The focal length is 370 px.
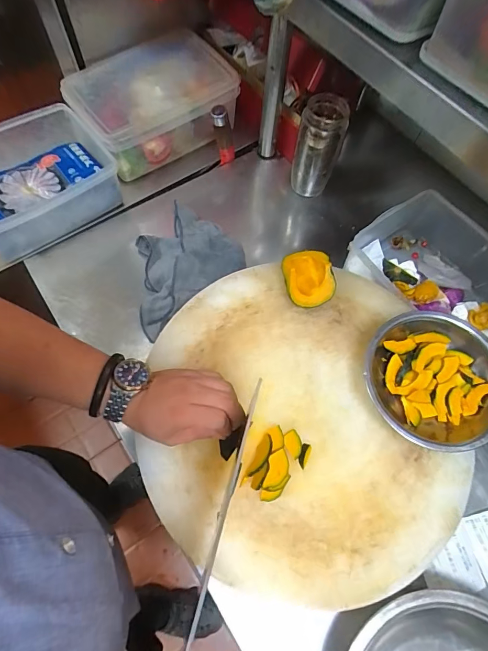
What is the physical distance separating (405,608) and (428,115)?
79.8 centimetres

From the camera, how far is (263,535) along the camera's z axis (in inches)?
16.02

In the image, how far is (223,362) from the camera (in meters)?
0.484

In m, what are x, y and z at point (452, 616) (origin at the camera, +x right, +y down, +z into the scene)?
(0.237, 0.331, 0.423)

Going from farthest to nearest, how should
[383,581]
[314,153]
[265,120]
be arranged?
[265,120]
[314,153]
[383,581]

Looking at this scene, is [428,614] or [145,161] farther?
[145,161]

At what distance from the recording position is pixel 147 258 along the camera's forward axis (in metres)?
0.630

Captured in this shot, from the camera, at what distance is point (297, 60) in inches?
22.77

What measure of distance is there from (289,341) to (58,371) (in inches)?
10.99

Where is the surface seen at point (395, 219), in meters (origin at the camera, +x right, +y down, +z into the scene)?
(0.250, -0.175, 0.615)

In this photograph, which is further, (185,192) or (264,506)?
(185,192)

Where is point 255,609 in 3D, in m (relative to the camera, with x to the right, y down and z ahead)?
(0.015, 0.363, 0.476)

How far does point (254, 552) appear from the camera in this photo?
15.75 inches

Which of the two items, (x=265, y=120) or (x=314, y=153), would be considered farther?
(x=265, y=120)

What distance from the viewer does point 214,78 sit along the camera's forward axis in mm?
625

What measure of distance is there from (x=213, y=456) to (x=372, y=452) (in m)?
0.190

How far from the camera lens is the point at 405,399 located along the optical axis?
460mm

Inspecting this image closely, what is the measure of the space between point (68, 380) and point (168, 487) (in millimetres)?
164

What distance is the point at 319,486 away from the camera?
16.83 inches

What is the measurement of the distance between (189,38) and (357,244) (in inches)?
17.60

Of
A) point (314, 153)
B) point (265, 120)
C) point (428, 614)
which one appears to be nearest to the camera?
point (428, 614)

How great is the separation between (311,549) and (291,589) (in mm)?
43

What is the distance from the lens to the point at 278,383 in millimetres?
476
